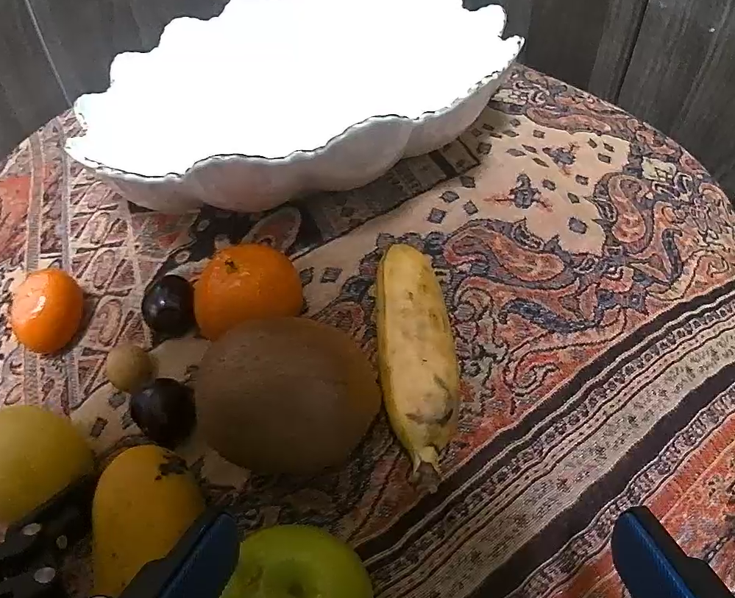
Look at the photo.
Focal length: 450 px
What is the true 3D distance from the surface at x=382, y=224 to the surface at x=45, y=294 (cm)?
18
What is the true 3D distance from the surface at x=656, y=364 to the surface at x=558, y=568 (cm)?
10
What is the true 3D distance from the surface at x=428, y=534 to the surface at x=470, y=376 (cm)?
7
